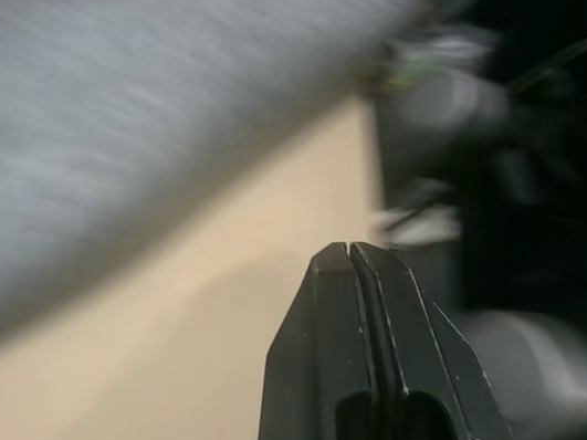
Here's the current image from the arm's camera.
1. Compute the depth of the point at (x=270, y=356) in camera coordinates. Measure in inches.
Estimated at 2.5 inches.
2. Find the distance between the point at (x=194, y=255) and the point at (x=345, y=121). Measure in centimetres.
Straight line: 9.1 centimetres.
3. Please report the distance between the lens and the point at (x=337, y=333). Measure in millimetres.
Its depth is about 63 millimetres.
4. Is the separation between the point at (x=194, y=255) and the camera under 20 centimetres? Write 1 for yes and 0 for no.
1
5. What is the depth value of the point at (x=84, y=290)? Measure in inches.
4.5 inches, roughly.
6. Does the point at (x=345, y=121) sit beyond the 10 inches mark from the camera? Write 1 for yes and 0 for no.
0
